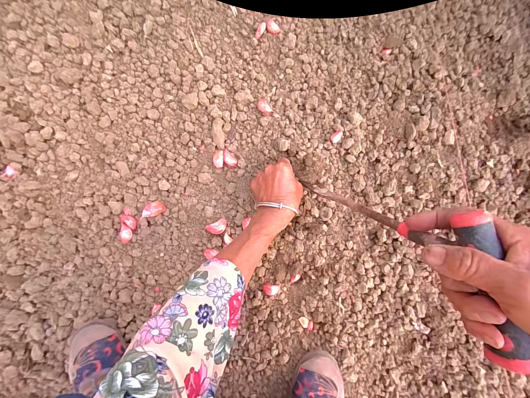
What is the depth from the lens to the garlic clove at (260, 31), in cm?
47.2
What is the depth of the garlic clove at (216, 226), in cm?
45.6
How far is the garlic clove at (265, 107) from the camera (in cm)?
46.7
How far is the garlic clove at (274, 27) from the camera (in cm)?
47.2
